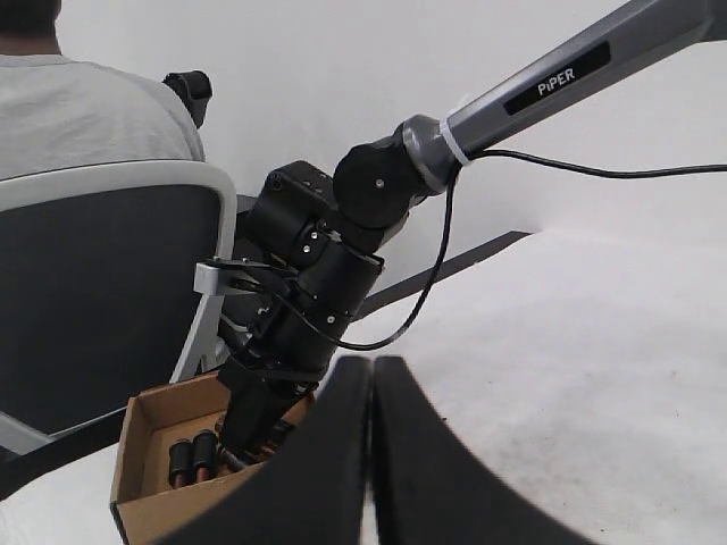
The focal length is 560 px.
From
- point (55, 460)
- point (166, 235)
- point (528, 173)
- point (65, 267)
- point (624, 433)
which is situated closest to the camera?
point (624, 433)

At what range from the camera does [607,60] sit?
30.9 cm

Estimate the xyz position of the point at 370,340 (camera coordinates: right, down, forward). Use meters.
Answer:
(0.007, 0.106, 0.647)

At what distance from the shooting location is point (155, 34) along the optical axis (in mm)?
1714

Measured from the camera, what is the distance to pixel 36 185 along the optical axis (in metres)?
0.643

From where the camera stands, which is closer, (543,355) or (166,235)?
(543,355)

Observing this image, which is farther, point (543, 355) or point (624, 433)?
point (543, 355)

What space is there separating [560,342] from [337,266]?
0.297 meters

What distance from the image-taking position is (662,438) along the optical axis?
421 millimetres

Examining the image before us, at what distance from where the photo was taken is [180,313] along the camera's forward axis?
0.844 meters

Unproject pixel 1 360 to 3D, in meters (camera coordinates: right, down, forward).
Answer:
(-0.442, 0.137, 0.691)

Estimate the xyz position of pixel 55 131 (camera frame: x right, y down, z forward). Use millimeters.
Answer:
(-391, -149, 716)

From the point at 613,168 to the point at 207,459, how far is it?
0.664 metres

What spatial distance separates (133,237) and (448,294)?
0.426m

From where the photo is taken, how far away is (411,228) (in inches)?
46.35

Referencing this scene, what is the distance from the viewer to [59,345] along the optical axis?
73.5 cm

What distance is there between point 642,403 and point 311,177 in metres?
0.325

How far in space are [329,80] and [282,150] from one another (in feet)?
0.944

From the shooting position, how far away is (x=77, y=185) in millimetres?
675

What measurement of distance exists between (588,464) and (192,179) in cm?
60.2

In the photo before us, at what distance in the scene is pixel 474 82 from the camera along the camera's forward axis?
0.936 m

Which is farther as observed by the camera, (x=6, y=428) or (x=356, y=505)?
(x=6, y=428)

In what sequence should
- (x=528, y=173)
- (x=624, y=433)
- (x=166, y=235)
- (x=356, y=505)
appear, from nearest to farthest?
(x=356, y=505)
(x=624, y=433)
(x=166, y=235)
(x=528, y=173)
